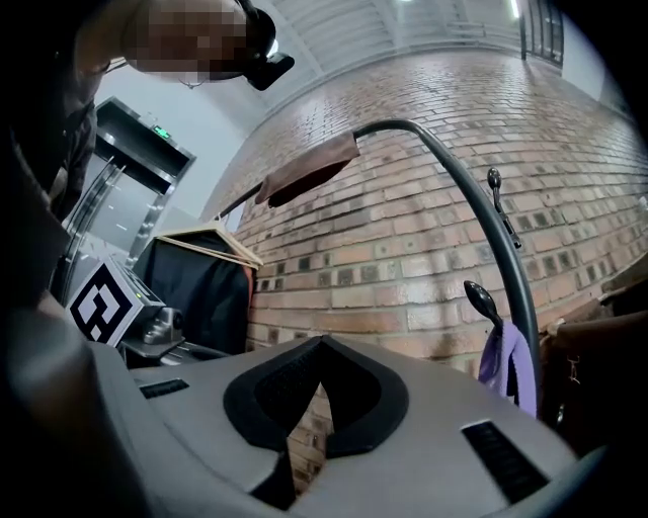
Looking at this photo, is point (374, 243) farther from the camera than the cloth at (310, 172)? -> yes
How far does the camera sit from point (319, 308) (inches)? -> 16.7 inches
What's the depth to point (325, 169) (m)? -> 0.300 metres
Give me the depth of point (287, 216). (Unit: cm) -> 66.0 centimetres
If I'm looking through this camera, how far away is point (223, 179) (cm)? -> 191.5 centimetres
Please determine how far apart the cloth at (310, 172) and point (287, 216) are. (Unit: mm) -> 375 millimetres
